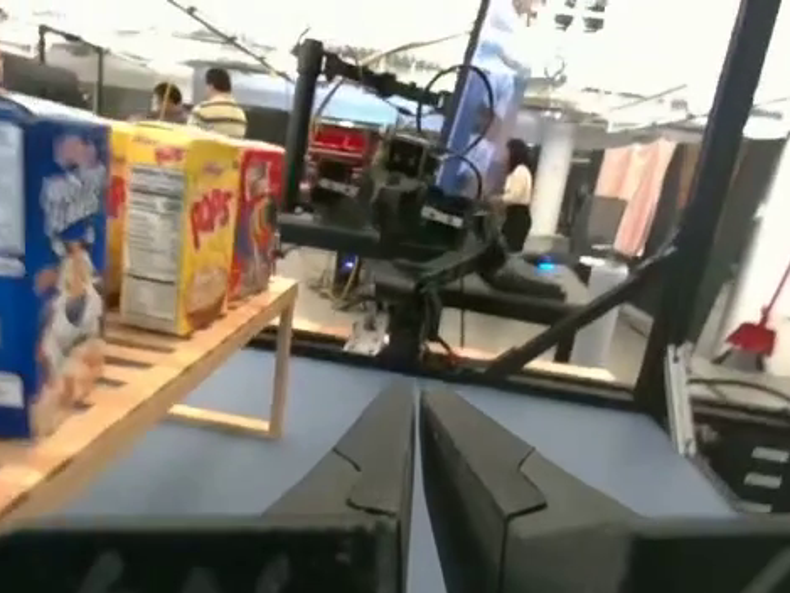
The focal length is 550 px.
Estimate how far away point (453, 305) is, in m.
1.189
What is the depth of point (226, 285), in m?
0.388
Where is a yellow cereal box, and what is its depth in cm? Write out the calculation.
Location: (184, 159)
Opposite edges: (176, 332), (186, 127)
Size in pixels = sqrt((186 - 176)**2 + (332 - 127)**2) = 205 px
Actual size ~ 12.0 cm
Distance = focal length * actual size / size in pixels = 550 * 12.0 / 205 = 32.2 cm
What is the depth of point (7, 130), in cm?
17.1
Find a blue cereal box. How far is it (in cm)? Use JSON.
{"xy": [4, 157], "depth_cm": 17.3}
